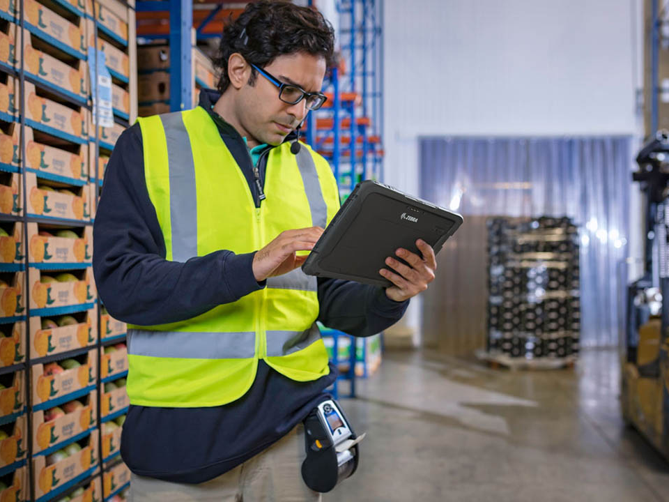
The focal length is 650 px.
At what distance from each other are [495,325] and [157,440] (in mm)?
9572

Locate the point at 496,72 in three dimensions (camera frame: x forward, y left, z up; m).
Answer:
(12.82, -3.23, 3.55)

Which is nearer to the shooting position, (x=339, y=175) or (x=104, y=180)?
(x=104, y=180)

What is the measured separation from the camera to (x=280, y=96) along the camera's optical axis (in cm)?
162

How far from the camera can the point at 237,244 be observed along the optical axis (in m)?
1.57

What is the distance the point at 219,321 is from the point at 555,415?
6413mm

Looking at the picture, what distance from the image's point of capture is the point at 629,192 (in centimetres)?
1269

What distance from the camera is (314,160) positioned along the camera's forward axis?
6.07 feet

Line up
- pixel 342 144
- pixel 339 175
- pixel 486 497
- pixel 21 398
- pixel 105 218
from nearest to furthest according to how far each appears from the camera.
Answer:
pixel 105 218 → pixel 21 398 → pixel 486 497 → pixel 339 175 → pixel 342 144

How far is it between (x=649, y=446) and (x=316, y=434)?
538 centimetres

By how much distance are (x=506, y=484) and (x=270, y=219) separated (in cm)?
410

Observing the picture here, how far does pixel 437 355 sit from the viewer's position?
1189 centimetres

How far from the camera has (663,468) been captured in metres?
5.23

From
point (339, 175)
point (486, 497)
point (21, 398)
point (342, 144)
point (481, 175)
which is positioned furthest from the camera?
point (481, 175)

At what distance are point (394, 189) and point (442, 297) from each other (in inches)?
456

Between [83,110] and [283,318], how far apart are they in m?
1.95

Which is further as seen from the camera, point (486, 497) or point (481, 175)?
point (481, 175)

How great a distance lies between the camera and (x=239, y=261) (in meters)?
1.40

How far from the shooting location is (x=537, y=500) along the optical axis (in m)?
4.61

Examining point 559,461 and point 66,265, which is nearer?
point 66,265

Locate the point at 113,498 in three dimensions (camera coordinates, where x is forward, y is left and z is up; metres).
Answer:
(3.23, 1.07, -1.20)

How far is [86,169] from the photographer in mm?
3067

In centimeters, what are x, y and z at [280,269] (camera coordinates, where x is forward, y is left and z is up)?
(147, 12, -4)
